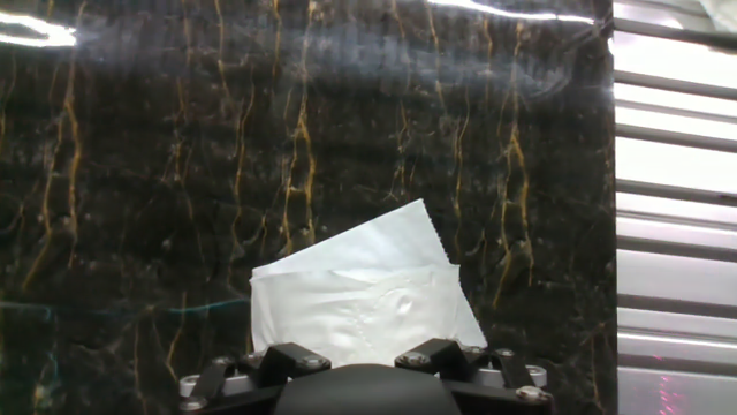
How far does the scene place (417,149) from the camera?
1.124 ft

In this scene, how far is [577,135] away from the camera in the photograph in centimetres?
35.6

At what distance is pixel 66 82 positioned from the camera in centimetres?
32.2

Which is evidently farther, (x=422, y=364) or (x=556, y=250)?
(x=556, y=250)

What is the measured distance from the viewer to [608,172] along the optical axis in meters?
0.36

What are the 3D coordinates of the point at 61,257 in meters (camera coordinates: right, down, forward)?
(-0.184, 0.032, 0.311)

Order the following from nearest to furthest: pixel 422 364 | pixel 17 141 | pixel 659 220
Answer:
pixel 422 364 → pixel 17 141 → pixel 659 220

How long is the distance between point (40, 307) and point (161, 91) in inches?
5.77

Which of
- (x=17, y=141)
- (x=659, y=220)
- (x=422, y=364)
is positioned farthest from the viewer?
(x=659, y=220)

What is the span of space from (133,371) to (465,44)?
11.60 inches

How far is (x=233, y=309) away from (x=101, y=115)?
5.67 inches

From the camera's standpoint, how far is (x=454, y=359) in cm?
15.4

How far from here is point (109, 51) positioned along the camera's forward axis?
327 millimetres

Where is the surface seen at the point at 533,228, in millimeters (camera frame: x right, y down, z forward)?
(107, 17, 345)

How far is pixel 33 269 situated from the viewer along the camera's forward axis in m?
0.31

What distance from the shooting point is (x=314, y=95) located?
1.112 ft

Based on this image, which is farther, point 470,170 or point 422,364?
point 470,170

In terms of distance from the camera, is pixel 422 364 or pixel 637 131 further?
pixel 637 131

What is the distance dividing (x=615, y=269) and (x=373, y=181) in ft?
0.56

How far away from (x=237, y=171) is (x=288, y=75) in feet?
0.23

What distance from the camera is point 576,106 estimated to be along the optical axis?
35.8cm

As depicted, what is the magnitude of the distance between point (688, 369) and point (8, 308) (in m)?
0.43

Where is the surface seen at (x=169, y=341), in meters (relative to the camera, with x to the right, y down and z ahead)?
(-0.121, 0.083, 0.312)
